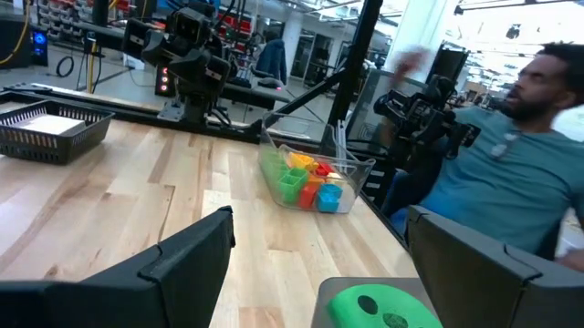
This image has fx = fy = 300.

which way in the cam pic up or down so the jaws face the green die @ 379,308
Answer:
In the gripper's camera frame, the direction toward the green die @ 379,308 is down.
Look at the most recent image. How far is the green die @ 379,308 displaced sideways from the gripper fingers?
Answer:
Compared with the fingertips, the green die @ 379,308 sits off to the side by 0.052 m to the right.
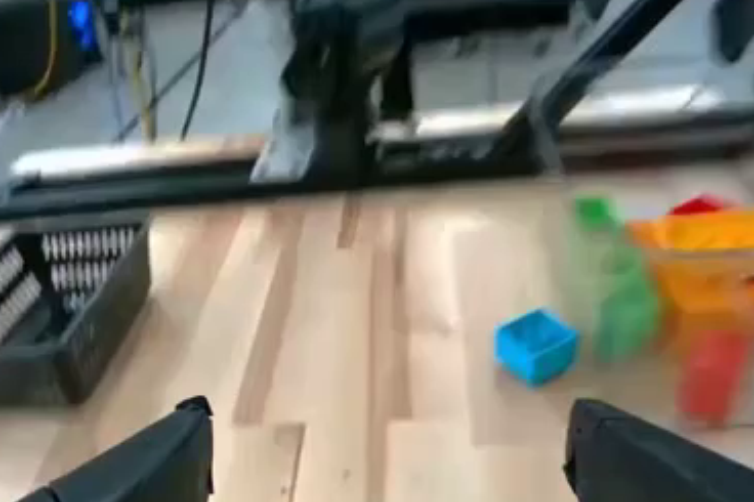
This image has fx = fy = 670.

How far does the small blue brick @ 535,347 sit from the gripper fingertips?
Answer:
Right now, the small blue brick @ 535,347 is 0.264 m from the gripper tips.
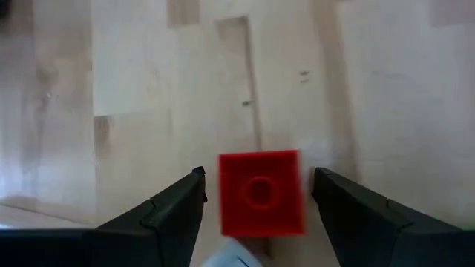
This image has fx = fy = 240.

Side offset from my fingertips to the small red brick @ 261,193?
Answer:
The left-right offset of the small red brick @ 261,193 with respect to the end effector is 0.002 m to the left.
